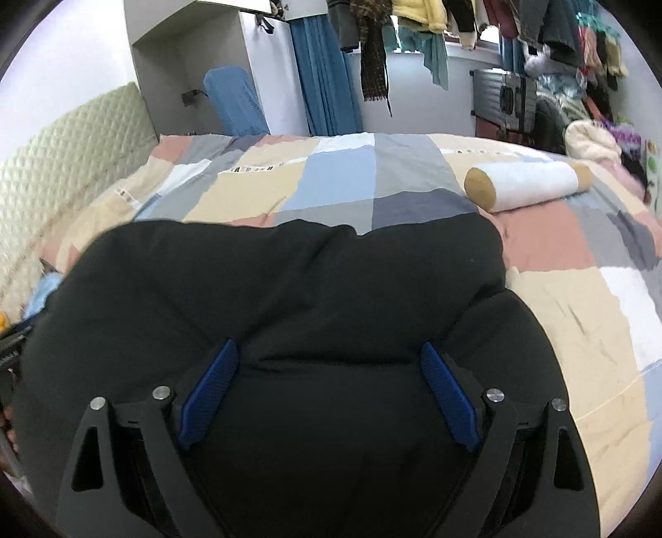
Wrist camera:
how far away is point (x=346, y=102) from the white bolster located at (x=528, y=186)
181.6cm.
Can you tell how far point (x=177, y=126) is from the camera?
106.7cm.
Determine whether the white bolster located at (x=528, y=186) or point (x=274, y=99) is closer to the camera.
The white bolster located at (x=528, y=186).
Identify whichever of point (x=346, y=102) and point (x=503, y=103) lies farther from the camera.
Point (x=346, y=102).
